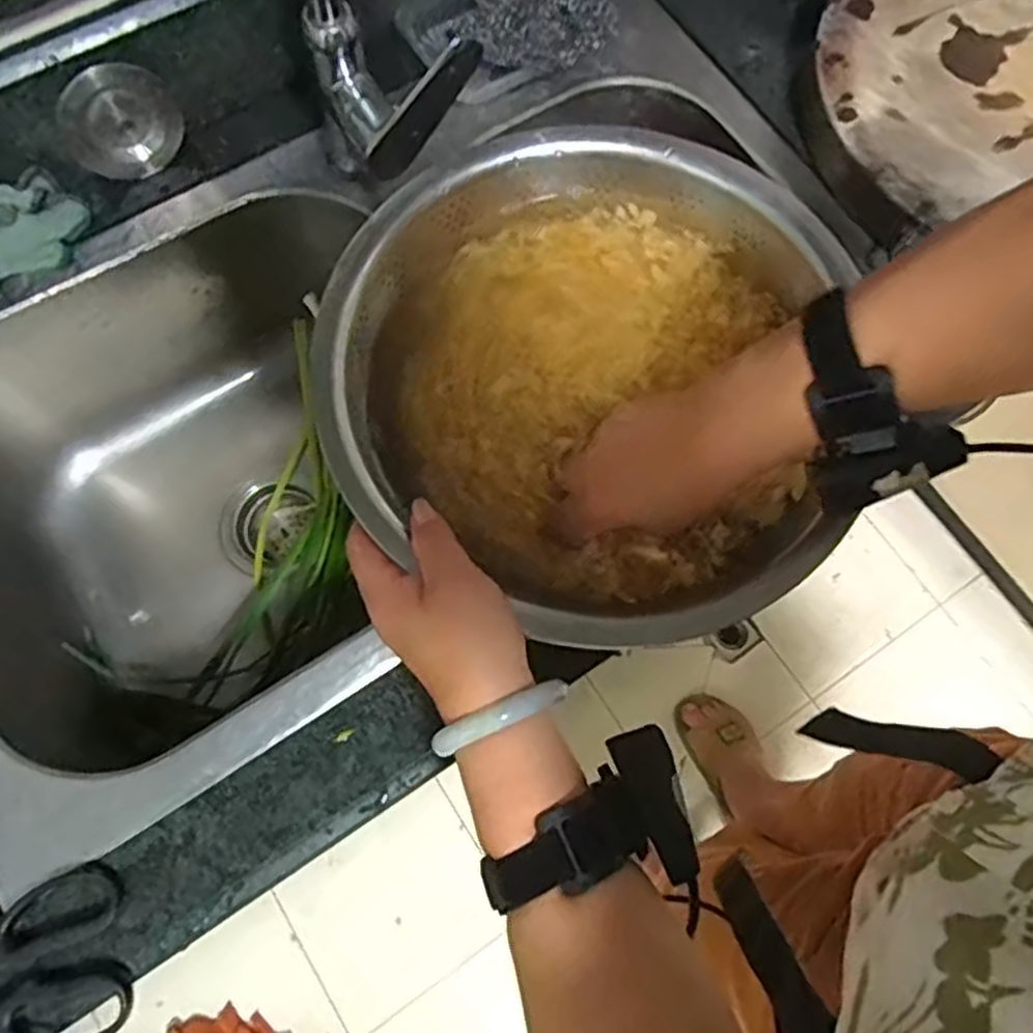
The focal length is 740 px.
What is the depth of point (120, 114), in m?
0.550
